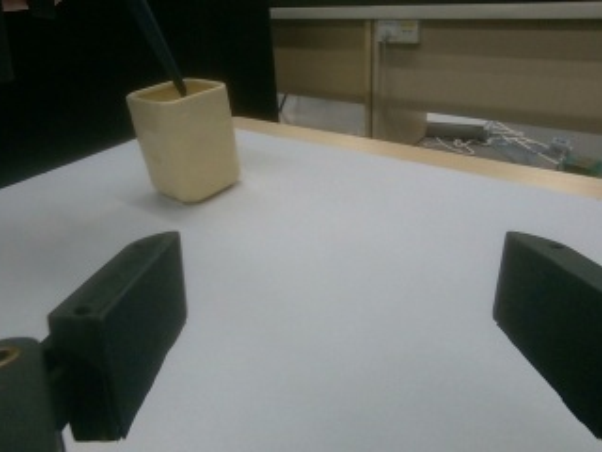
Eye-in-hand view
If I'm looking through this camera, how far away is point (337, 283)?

Roughly 30.7 cm

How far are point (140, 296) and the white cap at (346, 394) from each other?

No white cap in this image

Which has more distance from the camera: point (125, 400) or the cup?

The cup

